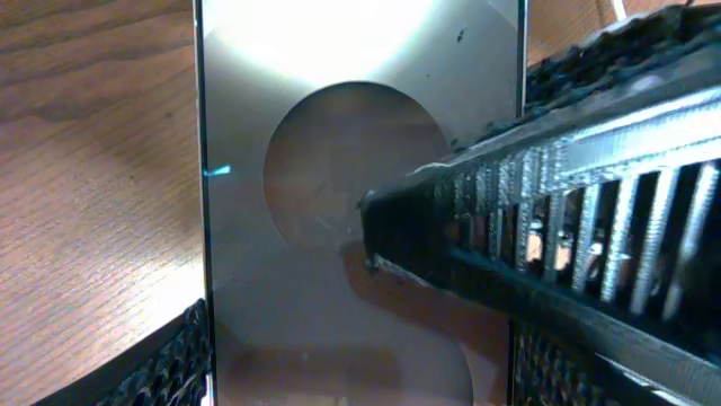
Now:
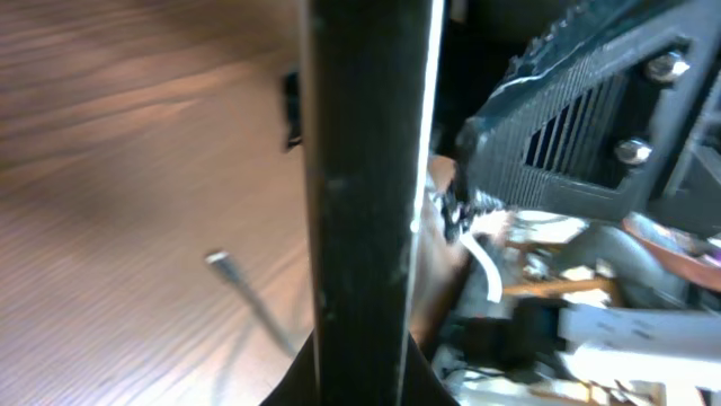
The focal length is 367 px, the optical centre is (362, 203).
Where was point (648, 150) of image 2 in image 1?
moved
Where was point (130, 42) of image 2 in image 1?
out of view
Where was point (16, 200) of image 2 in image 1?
[162, 93]
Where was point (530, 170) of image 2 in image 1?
moved
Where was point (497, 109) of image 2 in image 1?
moved
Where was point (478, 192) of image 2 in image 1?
moved
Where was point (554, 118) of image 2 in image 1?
moved
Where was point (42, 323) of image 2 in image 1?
[186, 238]
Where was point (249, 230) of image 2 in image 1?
hidden
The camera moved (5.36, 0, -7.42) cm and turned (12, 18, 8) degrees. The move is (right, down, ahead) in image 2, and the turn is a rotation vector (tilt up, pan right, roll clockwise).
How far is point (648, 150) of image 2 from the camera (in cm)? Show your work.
In image 1: it moved, so can't triangulate
Depth ≈ 9.8 cm
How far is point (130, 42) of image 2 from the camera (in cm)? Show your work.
In image 1: out of view, so can't triangulate
Depth ≈ 30.0 cm
